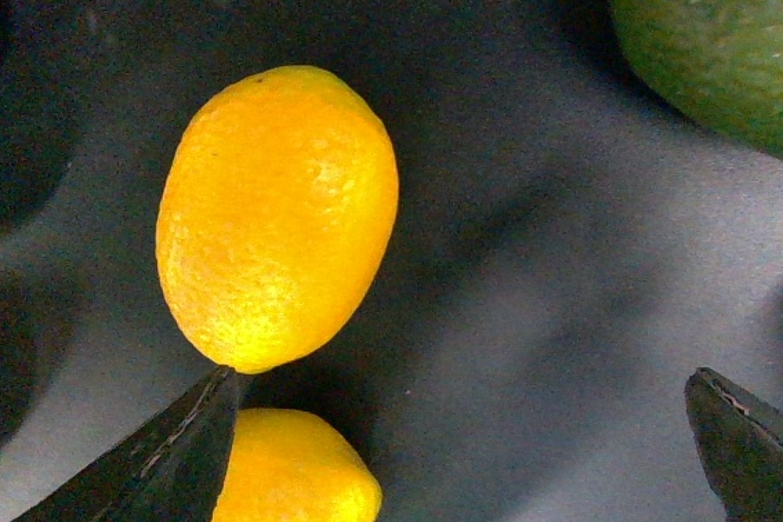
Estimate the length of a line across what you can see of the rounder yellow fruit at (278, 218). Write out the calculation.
Actual size ≈ 5.5 cm
Edges: (168, 180), (381, 255)
Apparent size = √((381 - 168)² + (255 - 180)²) = 226 px
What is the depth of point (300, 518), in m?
0.135
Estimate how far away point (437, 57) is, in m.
0.153
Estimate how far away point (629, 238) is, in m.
0.152
